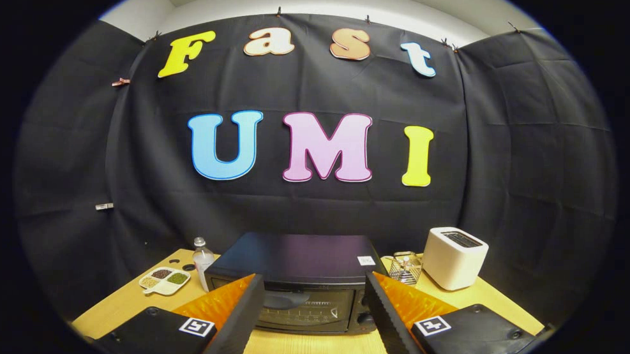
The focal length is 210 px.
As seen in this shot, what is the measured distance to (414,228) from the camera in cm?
85.3

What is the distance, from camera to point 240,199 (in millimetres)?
813

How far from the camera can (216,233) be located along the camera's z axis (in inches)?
31.28

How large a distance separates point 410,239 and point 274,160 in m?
0.72

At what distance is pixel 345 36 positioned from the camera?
861mm

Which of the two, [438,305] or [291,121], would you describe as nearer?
[438,305]

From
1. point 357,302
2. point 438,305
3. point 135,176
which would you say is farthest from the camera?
point 135,176

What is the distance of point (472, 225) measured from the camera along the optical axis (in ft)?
2.75

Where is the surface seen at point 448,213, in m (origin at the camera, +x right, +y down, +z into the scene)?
(0.659, 0.193, 0.869)

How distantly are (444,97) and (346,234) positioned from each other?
0.94 m

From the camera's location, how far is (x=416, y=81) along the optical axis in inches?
34.37

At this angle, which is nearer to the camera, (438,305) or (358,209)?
(438,305)

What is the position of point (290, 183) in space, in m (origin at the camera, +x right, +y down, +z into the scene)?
(-0.098, 0.028, 0.825)

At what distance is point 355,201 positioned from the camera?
2.749ft

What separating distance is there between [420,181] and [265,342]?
2.919 feet

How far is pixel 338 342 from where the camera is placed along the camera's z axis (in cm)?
26.2

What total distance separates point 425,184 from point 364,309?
2.487 ft

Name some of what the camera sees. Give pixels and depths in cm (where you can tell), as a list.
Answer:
- toaster oven (299, 281)
- divided dish (165, 280): 40.7 cm
- bottle (202, 259): 40.9 cm
- glass jar (406, 267)
